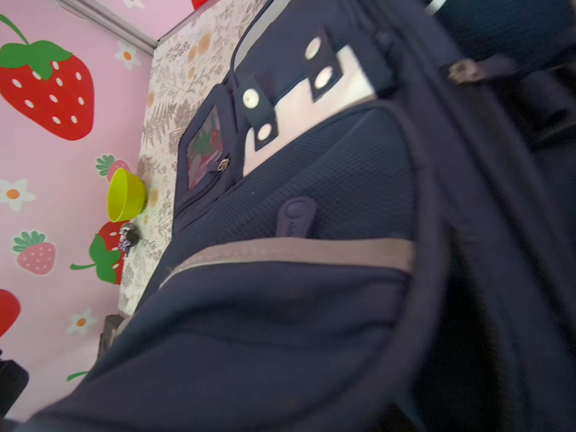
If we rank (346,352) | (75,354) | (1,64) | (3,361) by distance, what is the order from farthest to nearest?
1. (75,354)
2. (1,64)
3. (3,361)
4. (346,352)

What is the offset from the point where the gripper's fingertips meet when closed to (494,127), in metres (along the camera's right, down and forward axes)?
(0.096, -0.083, 0.015)

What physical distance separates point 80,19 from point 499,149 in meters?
0.792

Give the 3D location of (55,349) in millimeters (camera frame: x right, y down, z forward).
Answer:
(-548, 295, 519)

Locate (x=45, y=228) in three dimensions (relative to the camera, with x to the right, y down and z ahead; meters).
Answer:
(-0.541, 0.027, 0.485)

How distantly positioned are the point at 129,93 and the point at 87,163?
0.677 feet

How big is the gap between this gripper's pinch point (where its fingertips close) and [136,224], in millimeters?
569

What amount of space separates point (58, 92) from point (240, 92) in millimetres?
549

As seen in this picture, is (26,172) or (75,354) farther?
(75,354)

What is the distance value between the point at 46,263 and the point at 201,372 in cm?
67.5

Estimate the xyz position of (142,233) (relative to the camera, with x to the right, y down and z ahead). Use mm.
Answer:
(-336, 36, 522)

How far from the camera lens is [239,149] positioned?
0.741 ft

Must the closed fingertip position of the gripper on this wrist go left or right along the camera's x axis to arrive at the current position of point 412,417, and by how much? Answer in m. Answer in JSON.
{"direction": "right", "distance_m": 0.061}

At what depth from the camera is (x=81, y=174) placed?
526mm

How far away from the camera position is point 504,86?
120 millimetres

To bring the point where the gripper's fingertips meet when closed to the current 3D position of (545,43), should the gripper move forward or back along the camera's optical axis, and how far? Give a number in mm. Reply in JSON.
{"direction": "forward", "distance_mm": 19}

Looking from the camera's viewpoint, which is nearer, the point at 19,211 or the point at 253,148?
the point at 253,148

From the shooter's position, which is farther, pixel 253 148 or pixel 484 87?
pixel 253 148

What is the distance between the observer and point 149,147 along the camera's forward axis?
1.767 feet

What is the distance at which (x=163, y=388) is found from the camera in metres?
0.064

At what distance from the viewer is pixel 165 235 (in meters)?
0.458

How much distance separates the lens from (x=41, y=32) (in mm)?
449

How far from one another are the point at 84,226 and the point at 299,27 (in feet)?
2.077

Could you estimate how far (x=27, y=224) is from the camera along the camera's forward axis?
1.510 feet

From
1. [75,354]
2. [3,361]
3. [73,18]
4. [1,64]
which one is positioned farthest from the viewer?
[75,354]

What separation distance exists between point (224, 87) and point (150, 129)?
0.362 m

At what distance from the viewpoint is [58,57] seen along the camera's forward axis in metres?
0.474
